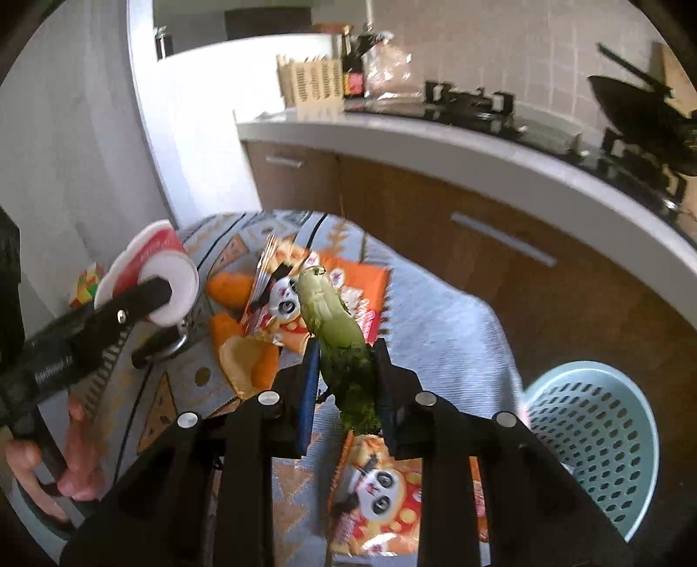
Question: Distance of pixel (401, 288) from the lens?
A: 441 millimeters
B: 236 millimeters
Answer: B

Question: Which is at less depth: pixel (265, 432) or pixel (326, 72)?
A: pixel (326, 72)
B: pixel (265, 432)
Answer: B

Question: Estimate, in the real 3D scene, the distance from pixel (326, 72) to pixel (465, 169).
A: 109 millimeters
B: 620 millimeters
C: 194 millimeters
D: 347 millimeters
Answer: B

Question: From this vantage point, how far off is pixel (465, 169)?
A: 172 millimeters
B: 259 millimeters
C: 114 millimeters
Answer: B

